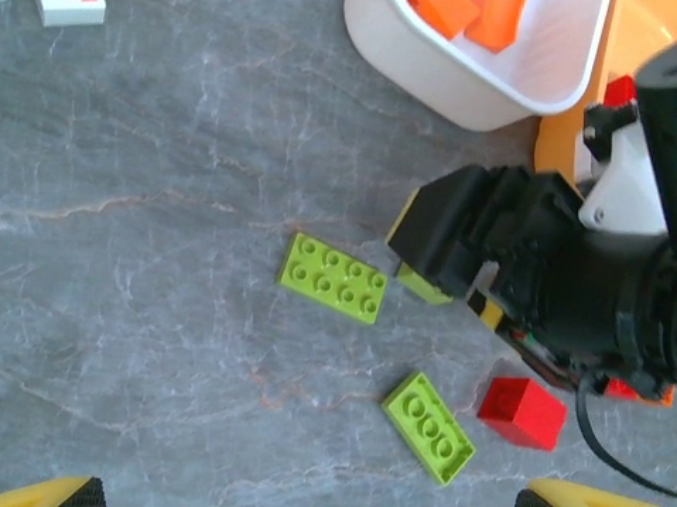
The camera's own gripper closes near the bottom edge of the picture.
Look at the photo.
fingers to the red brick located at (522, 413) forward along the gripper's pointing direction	209 mm
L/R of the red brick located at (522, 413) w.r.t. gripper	right
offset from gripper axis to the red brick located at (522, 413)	right by 131 mm and down by 139 mm
